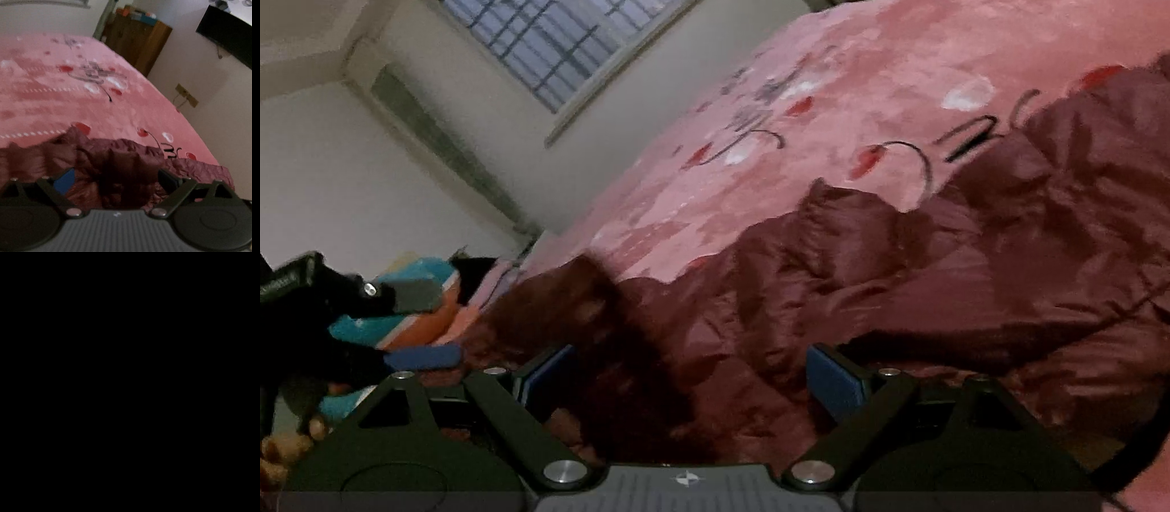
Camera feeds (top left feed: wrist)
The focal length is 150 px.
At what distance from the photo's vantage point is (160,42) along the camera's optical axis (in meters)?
1.45

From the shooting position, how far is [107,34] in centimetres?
186.7

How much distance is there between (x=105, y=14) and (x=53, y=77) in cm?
193.9

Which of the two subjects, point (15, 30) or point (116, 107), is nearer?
point (116, 107)

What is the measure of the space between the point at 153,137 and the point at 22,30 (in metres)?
2.16

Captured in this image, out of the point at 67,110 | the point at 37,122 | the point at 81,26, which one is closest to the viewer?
the point at 37,122

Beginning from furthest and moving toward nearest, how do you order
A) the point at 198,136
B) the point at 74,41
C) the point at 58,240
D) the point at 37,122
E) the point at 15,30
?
the point at 15,30, the point at 74,41, the point at 198,136, the point at 37,122, the point at 58,240

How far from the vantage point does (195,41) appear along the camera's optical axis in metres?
1.21

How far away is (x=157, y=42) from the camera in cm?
143.8

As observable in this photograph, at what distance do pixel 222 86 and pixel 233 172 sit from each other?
0.84 meters

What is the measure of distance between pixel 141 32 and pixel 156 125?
1420mm

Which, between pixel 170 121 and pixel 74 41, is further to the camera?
pixel 74 41

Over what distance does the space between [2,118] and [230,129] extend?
1560mm

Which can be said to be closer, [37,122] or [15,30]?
[37,122]

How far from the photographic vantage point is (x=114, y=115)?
0.46 m

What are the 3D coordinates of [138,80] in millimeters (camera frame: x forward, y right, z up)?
(735, 68, 240)

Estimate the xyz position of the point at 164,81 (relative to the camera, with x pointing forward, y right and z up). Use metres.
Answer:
(1.624, 0.466, 0.532)

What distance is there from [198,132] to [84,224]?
5.119 feet

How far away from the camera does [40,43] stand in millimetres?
720

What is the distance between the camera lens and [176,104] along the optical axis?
1.56m

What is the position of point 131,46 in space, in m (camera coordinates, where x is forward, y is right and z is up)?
(1.581, 0.081, 0.978)

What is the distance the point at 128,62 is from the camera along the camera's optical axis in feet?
5.45

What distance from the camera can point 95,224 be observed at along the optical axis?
50 millimetres
